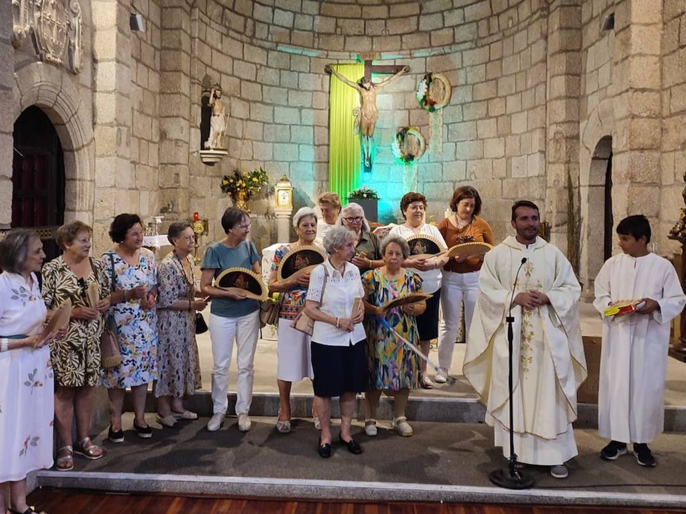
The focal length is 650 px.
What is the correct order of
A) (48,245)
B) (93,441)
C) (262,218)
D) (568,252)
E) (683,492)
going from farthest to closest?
(262,218), (568,252), (48,245), (93,441), (683,492)

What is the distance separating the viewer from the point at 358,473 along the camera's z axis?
139 inches

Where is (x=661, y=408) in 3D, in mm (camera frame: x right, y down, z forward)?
(1831, 871, 3716)

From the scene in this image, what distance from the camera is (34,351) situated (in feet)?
9.86

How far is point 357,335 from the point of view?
3848mm

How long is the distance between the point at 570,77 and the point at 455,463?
6.84m

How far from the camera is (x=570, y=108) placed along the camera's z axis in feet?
29.5

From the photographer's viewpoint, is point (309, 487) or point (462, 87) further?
point (462, 87)

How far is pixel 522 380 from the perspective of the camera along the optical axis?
3570mm

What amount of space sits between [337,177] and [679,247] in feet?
22.4

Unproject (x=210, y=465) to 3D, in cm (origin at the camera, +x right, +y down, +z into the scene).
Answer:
(-74, 117, 365)

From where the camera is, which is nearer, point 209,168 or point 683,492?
point 683,492

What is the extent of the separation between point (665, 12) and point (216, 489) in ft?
20.8

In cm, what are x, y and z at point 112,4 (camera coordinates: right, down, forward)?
(-265, -291, 751)

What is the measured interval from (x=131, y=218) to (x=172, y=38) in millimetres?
6400

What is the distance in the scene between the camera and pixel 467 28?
11.5 meters

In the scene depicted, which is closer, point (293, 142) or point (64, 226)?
point (64, 226)

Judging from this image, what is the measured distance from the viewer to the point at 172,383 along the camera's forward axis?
4243 mm

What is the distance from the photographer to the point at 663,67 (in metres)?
6.69

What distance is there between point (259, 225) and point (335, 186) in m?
1.72

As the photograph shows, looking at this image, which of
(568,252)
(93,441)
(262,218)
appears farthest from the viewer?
(262,218)

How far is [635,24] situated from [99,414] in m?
6.25

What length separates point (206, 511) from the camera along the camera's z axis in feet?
10.6
